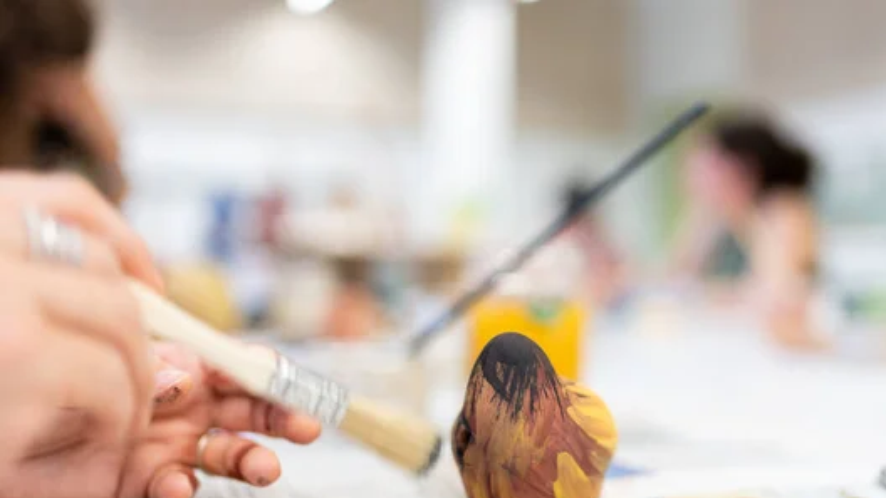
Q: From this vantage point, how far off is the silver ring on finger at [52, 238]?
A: 0.428 m.
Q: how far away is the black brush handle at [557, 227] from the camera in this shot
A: 0.637 m.
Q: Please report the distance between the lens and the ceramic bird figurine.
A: 0.482 m.
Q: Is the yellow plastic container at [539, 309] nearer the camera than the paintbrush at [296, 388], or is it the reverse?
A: The paintbrush.
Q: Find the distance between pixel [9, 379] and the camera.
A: 0.416 m.
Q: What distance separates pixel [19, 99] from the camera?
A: 0.831 m.
